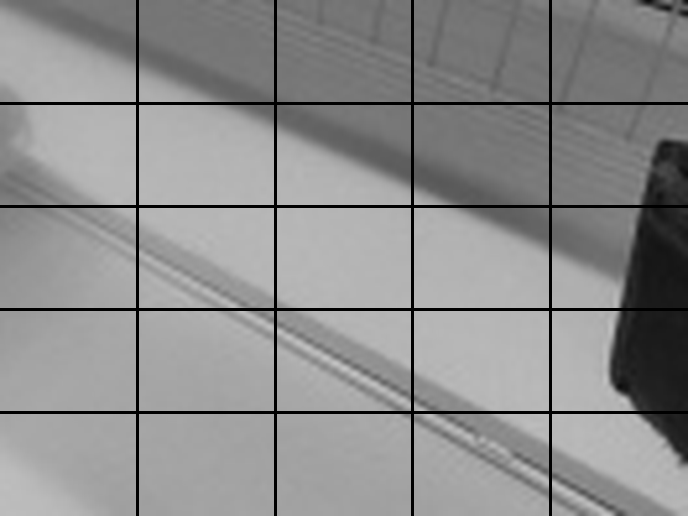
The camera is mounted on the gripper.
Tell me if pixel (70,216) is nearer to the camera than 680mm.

yes

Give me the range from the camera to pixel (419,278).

around 358mm

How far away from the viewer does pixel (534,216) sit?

around 392mm

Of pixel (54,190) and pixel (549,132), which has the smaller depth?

pixel (54,190)

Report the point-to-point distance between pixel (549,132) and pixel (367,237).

around 99mm

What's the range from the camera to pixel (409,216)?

around 382mm

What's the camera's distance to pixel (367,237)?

around 369mm

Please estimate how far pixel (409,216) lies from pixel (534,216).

around 41mm

